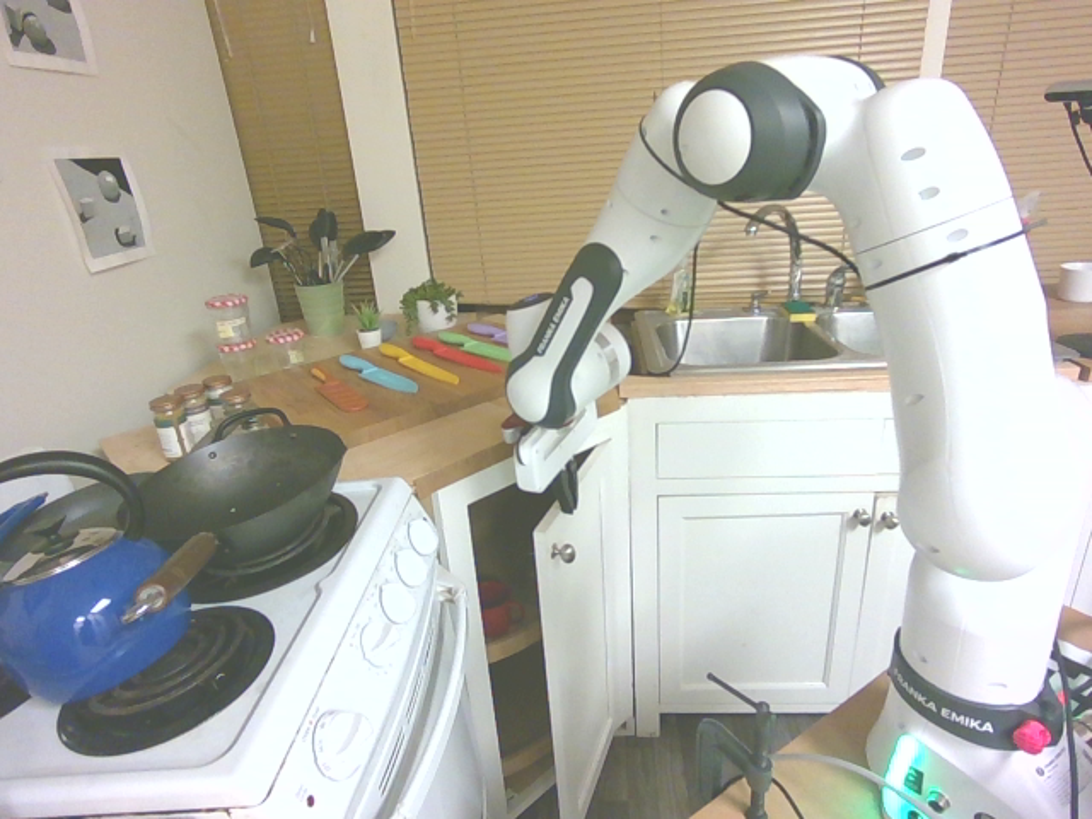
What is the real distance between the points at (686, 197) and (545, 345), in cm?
22.6
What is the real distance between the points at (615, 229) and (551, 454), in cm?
38.2
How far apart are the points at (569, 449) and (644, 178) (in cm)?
46.2
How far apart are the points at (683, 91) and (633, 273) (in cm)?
17.6
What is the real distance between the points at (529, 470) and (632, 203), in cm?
40.3
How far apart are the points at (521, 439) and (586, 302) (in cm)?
27.2
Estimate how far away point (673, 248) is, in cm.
69.8
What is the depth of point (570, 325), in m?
0.747
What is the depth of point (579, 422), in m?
1.040
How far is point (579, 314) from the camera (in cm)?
73.5
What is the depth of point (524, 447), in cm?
93.2
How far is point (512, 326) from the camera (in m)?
0.906
